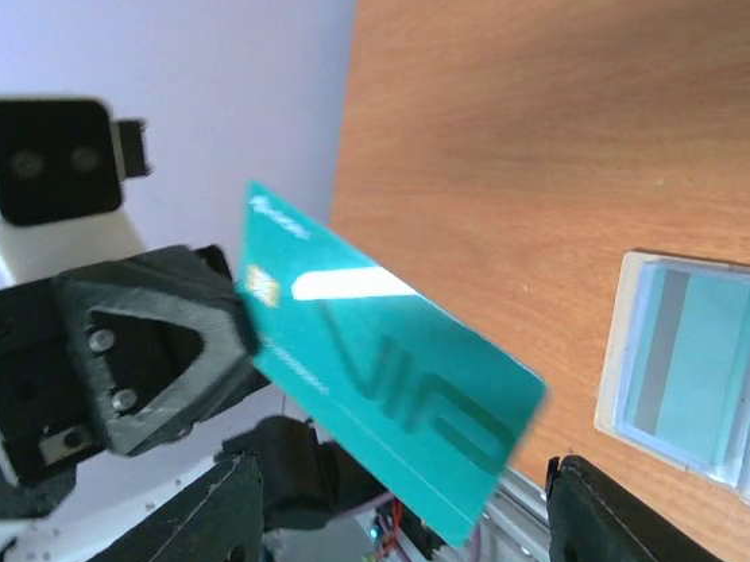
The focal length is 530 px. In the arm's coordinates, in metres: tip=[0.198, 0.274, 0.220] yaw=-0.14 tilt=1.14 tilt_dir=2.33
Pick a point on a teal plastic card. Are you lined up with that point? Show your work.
Teal plastic card: at (429, 406)
Spot straight below the gripper: (485, 473)
Offset right in the picture ≈ -0.010 m
Offset up in the picture ≈ 0.013 m
Picture right, in the arm's axes = (cos(yaw), sin(yaw)) = (cos(-0.14), sin(-0.14)) = (0.990, -0.140)
Picture up, in the arm's axes = (-sin(yaw), cos(yaw)) = (0.140, 0.990)
Move = offset right × picture right + offset up × picture up = -0.010 × (0.990, -0.140) + 0.013 × (0.140, 0.990) = (-0.008, 0.014) m
Goal = tip + move = (0.198, 0.274) + (-0.008, 0.014) = (0.190, 0.288) m
Length of the move = √((-0.008)² + 0.014²) = 0.016 m
Lined up (within 0.02 m)? 0.016 < 0.02, so yes
